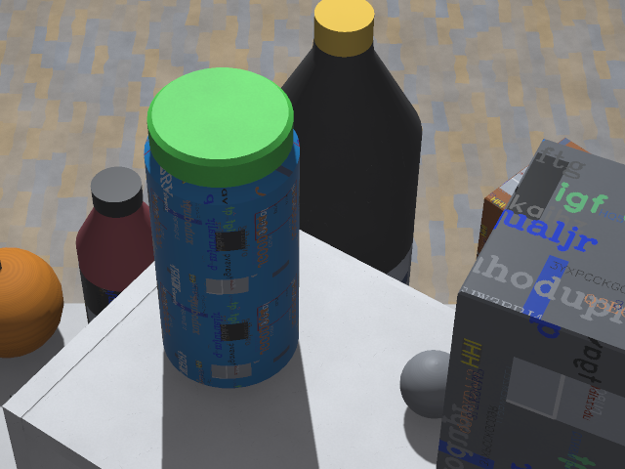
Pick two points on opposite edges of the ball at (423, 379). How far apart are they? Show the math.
Real size: about 2.8 cm
Opposite edges: (419, 414), (427, 350)
Size in pixels = sqrt((427 - 419)^2 + (414 - 350)^2) = 64 px
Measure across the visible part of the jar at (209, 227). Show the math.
Real size: about 6.0 cm
Opposite edges: (151, 227), (299, 227)
Size in pixels = 299 - 151 = 148 px
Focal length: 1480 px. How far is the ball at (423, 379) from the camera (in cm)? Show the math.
Depth = focal length * real size / size in pixels = 1480 * 2.8 / 64 = 64.8 cm
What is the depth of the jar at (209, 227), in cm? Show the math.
Depth = focal length * real size / size in pixels = 1480 * 6.0 / 148 = 60.0 cm
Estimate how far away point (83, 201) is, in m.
1.948
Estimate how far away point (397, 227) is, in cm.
80.6
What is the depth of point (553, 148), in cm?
47.1
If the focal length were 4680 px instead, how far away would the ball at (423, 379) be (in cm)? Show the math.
Depth = focal length * real size / size in pixels = 4680 * 2.8 / 64 = 204.8 cm
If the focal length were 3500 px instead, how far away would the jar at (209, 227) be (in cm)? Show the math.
Depth = focal length * real size / size in pixels = 3500 * 6.0 / 148 = 141.9 cm
